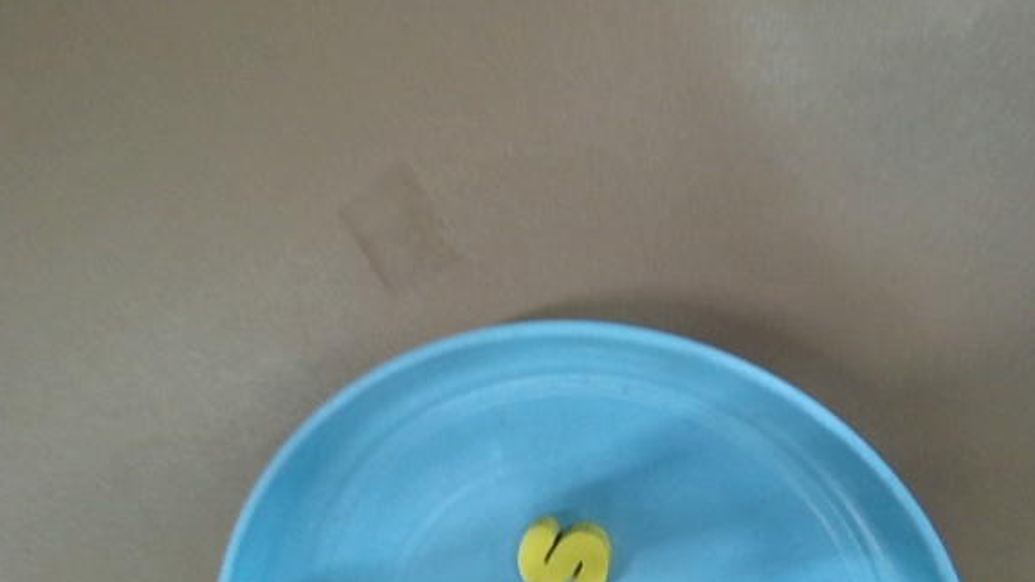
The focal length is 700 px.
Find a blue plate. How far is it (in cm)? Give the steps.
Location: (743, 507)
Edge pixels: (228, 556), (945, 556)
Apparent size = 945 − 228 = 717 px
Real size ≈ 17.9 cm
Distance from the camera = focal length × real size ÷ apparent size = 700 × 17.9 ÷ 717 = 17.5 cm
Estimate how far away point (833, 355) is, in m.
0.179
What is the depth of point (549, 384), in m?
0.179
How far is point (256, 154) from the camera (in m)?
0.191
